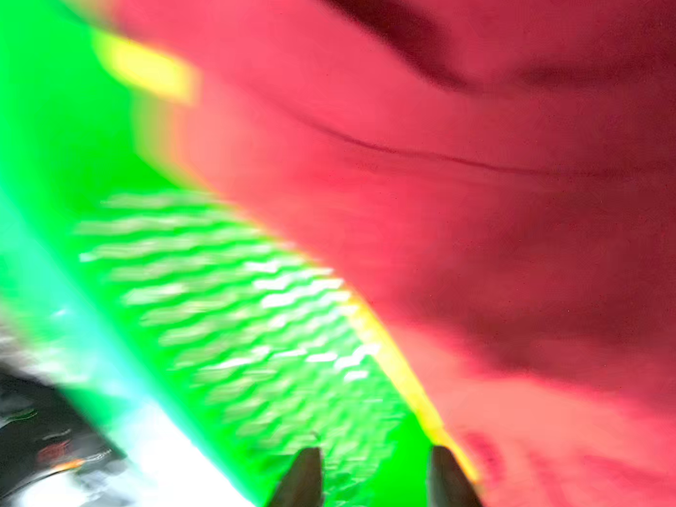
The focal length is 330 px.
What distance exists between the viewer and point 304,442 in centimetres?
11.5

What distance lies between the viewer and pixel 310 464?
0.082 m

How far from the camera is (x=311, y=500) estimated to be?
0.078 meters

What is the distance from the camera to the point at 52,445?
370 mm

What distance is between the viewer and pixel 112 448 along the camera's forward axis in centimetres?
38.4

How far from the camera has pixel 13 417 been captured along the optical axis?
15.07 inches

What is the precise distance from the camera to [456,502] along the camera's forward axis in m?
0.064
